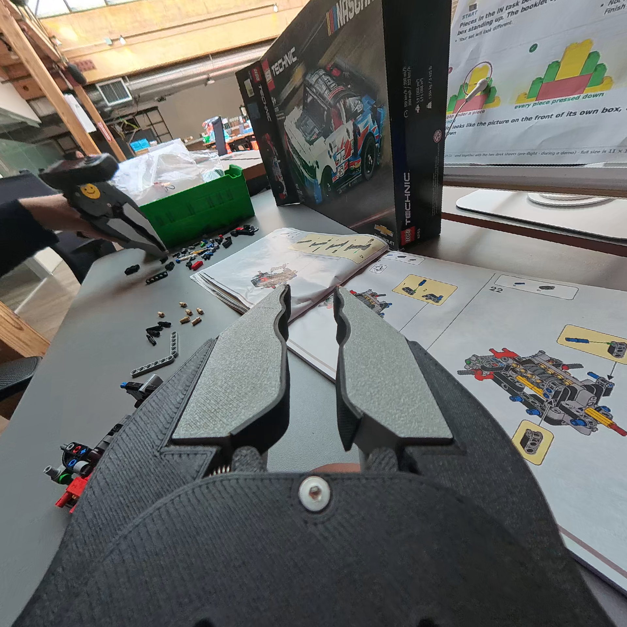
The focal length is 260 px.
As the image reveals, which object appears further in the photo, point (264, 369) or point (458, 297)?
point (458, 297)

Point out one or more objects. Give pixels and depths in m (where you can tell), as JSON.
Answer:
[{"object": "open instruction booklet", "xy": [475, 339], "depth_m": 0.204}, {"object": "partly built assembly", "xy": [72, 475]}, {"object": "grey angled beam", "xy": [159, 359], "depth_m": 0.290}]

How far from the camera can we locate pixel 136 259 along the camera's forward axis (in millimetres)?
627

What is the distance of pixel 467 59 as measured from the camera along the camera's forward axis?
30.1 centimetres

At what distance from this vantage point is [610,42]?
214mm

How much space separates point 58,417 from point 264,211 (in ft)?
1.795

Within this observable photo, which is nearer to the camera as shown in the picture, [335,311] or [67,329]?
[335,311]

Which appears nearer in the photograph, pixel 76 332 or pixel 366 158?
pixel 366 158

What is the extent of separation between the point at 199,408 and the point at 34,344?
1.208m

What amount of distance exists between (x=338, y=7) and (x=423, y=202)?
204mm

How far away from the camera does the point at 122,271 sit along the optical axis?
1.904 feet

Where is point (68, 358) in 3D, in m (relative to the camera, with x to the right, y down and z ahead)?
(-0.323, 0.060, 0.347)

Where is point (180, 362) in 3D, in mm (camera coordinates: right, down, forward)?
(-142, 53, 281)

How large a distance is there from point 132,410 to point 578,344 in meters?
0.362

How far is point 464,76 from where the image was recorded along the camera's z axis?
30.5cm

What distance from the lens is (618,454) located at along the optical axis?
131 mm

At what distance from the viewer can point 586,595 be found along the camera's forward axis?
0.042 metres

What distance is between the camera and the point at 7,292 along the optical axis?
130.83 inches
